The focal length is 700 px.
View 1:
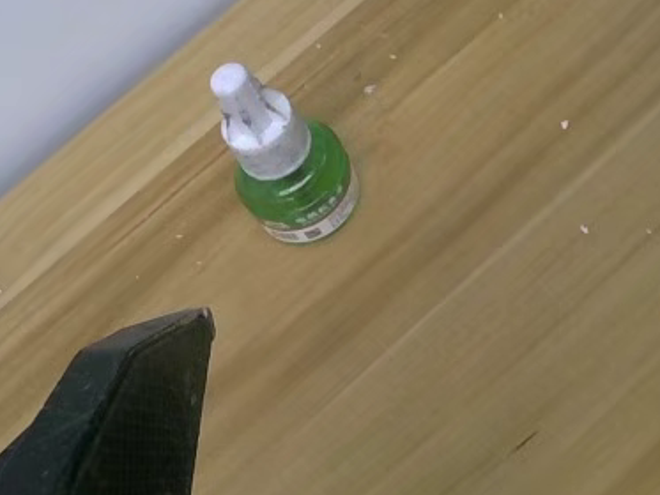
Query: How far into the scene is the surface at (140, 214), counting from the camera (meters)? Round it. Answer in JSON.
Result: {"result_m": 0.32}
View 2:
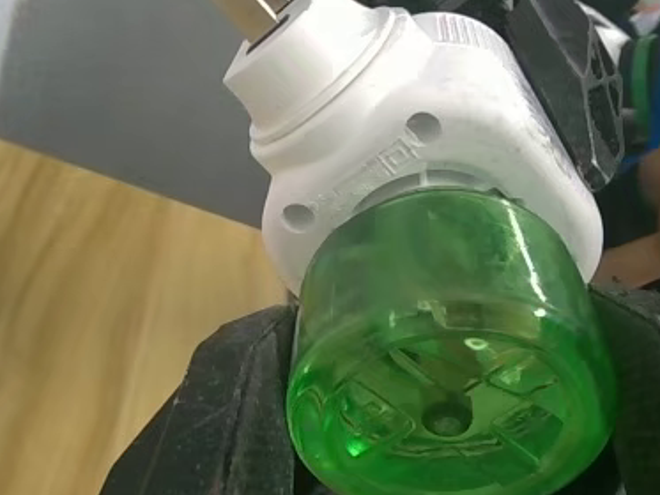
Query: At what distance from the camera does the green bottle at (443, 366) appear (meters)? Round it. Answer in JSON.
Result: {"result_m": 0.08}
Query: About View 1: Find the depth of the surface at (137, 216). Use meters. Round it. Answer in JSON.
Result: {"result_m": 0.32}
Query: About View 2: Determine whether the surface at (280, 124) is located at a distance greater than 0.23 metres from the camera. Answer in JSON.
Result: {"result": false}
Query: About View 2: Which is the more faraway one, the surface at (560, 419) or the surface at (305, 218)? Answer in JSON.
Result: {"result": "surface at (305, 218)"}
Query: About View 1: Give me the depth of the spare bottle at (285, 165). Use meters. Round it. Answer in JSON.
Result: {"result_m": 0.25}
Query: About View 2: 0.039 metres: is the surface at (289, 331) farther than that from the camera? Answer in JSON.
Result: {"result": true}
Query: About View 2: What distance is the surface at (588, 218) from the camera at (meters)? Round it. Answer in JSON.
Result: {"result_m": 0.11}
